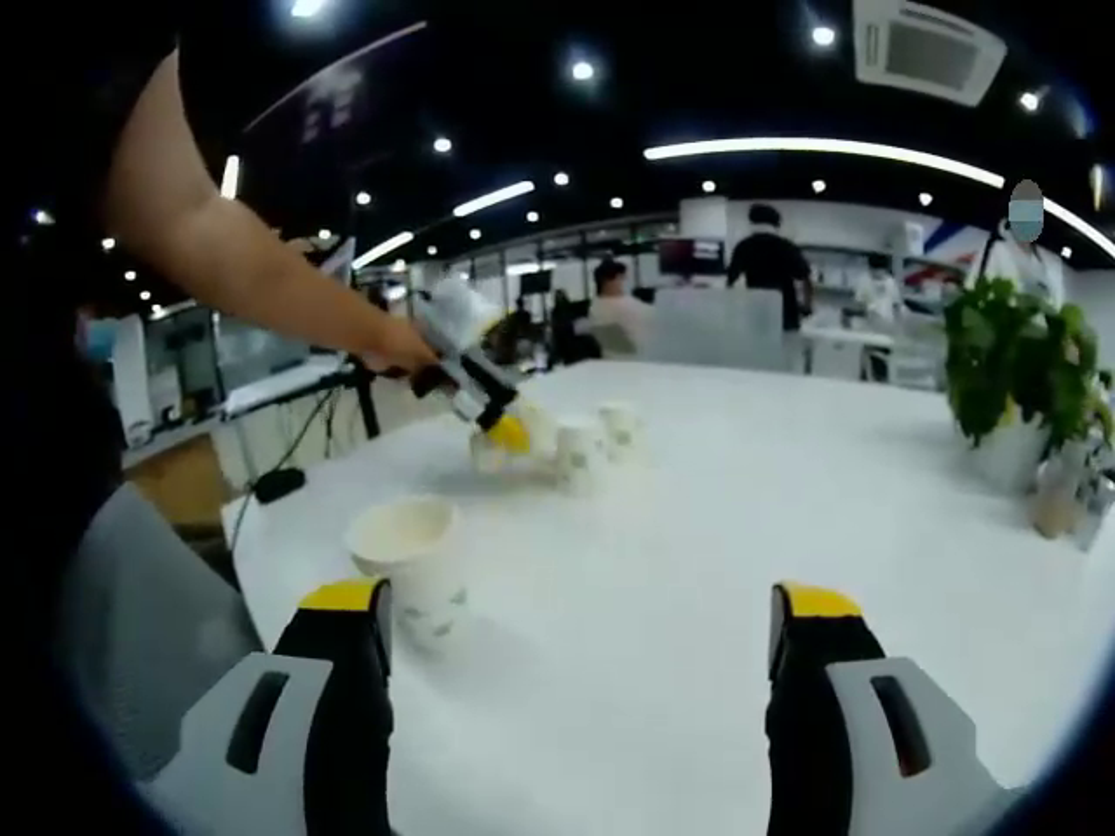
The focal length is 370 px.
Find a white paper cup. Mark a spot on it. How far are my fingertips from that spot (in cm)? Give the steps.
Where the fingertips would meet: at (606, 575), depth: about 12.8 cm
White paper cup: at (624, 431), depth: about 44.7 cm
Forward = object depth - fingertip depth = 44.7 - 12.8 = 31.9 cm
Right of the fingertips: about 4.8 cm
Down from the fingertips: about -4.7 cm
Straight-line distance = sqrt(forward^2 + right^2 + down^2) = sqrt(31.9^2 + 4.8^2 + (-4.7)^2) = 32.6 cm
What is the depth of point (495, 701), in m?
0.174
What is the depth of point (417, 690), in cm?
17.5
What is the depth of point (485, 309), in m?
0.358
